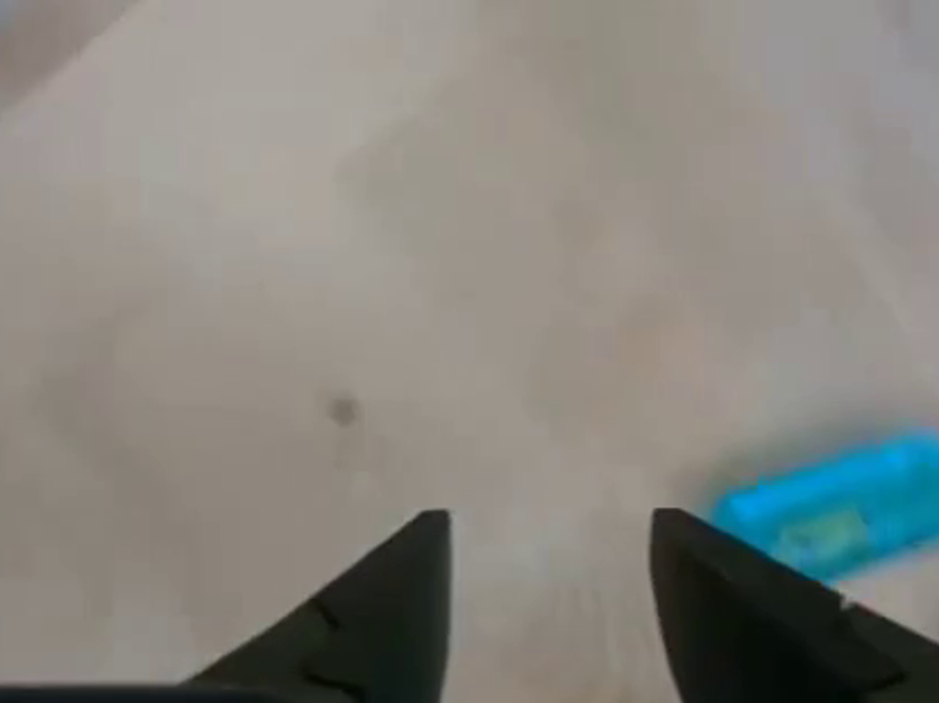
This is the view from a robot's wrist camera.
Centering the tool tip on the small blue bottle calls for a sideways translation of 0.10 meters right.
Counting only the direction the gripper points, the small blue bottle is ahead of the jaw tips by 0.09 meters.
